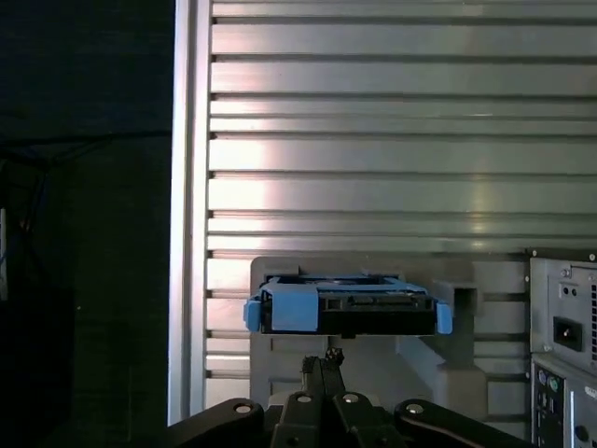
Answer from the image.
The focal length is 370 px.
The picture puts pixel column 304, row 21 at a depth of 373 mm.
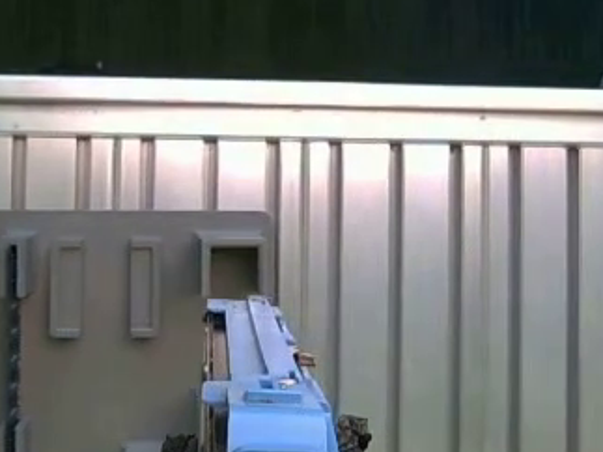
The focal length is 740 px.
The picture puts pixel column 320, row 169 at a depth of 475 mm.
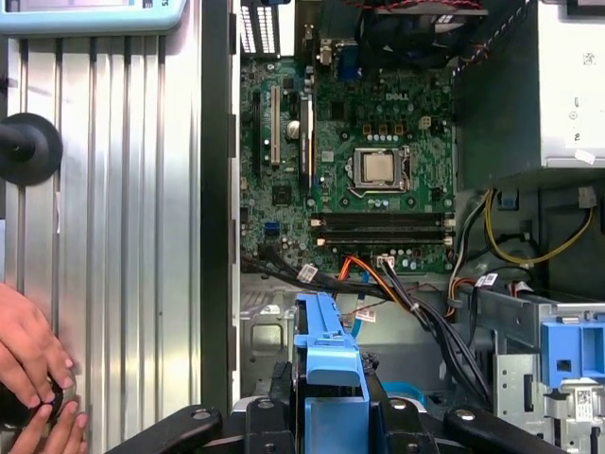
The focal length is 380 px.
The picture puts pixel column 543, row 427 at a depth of 280 mm.
